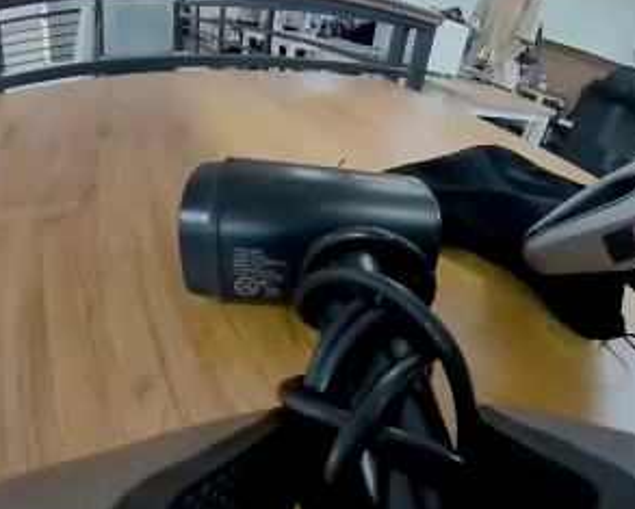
Of the spot at pixel x=193, y=74 and the spot at pixel x=133, y=410, the lower depth value goes to the spot at pixel x=133, y=410.
The scene depth at the spot at pixel x=436, y=61 is 136 cm.
Of the spot at pixel x=588, y=59 and the spot at pixel x=354, y=96, the one farther from the camera is the spot at pixel x=588, y=59.
From the lens, the spot at pixel x=139, y=24 is about 492 cm away.
